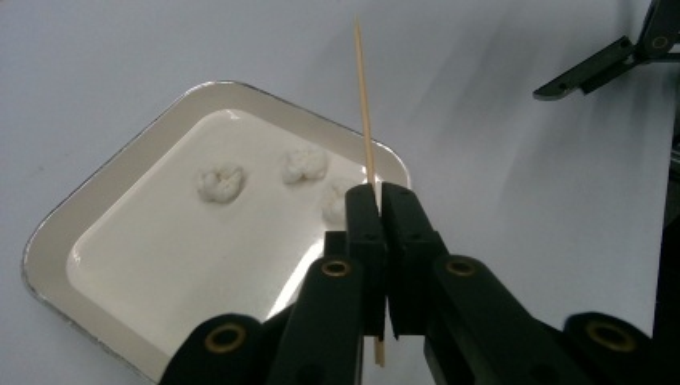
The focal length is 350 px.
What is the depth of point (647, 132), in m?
0.227
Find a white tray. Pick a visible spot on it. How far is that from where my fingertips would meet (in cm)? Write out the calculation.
Where the fingertips would meet: pixel (369, 215), depth ~ 11.4 cm
White tray: pixel (149, 260), depth ~ 17.6 cm
Forward = object depth - fingertip depth = 17.6 - 11.4 = 6.2 cm
Right of the fingertips ~ -10.6 cm
Down from the fingertips ~ 2.7 cm
Total distance = sqrt(forward**2 + right**2 + down**2) = sqrt(6.2**2 + (-10.6)**2 + 2.7**2) = 12.6 cm
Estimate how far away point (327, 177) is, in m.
0.203
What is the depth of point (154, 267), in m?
0.174
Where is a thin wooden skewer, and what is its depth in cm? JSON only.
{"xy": [358, 34], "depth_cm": 26.8}
